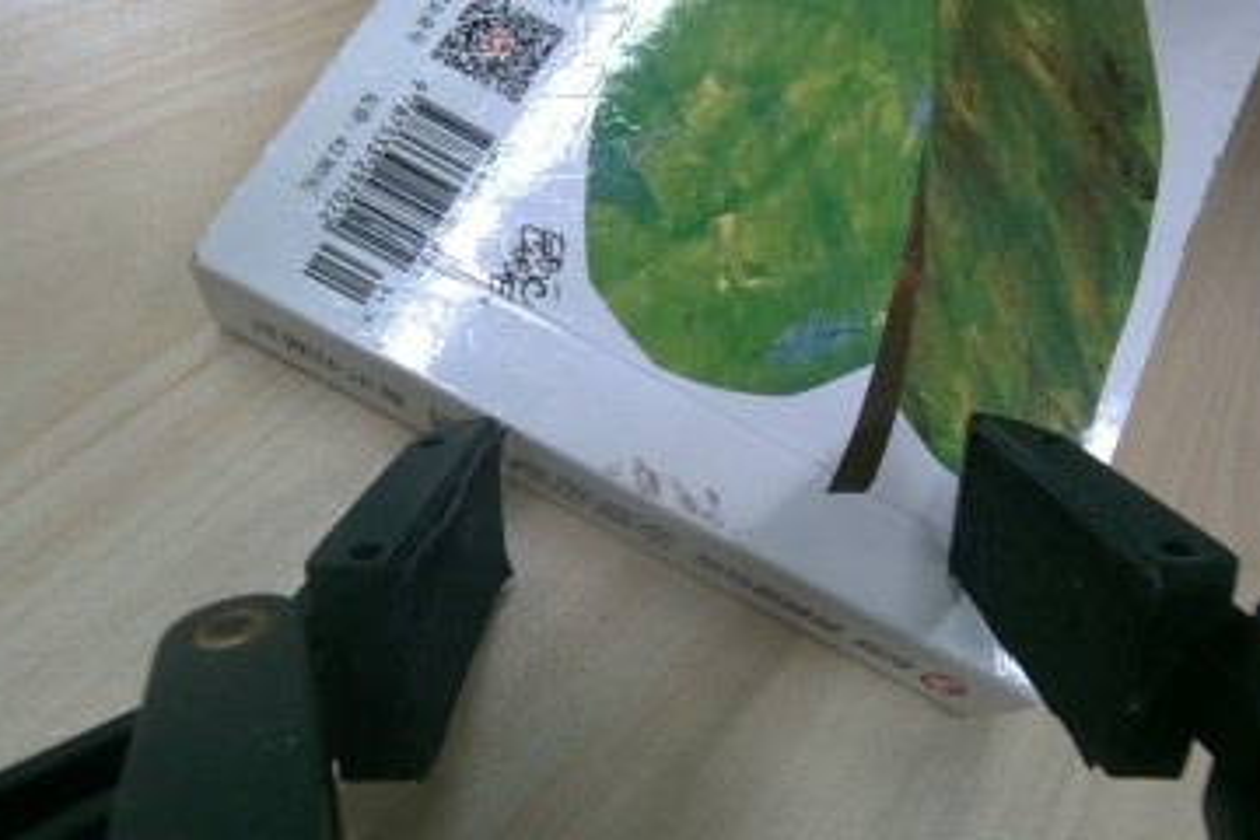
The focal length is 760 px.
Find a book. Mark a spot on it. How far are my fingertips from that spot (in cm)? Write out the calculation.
Where the fingertips would meet: at (723, 463), depth ~ 11.2 cm
Book: at (733, 236), depth ~ 11.6 cm
Forward = object depth - fingertip depth = 11.6 - 11.2 = 0.4 cm
Right of the fingertips ~ 0.2 cm
Down from the fingertips ~ -3.4 cm
Distance = sqrt(forward**2 + right**2 + down**2) = sqrt(0.4**2 + 0.2**2 + (-3.4)**2) = 3.4 cm
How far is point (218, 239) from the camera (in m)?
0.100
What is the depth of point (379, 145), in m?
0.110
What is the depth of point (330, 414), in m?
0.110
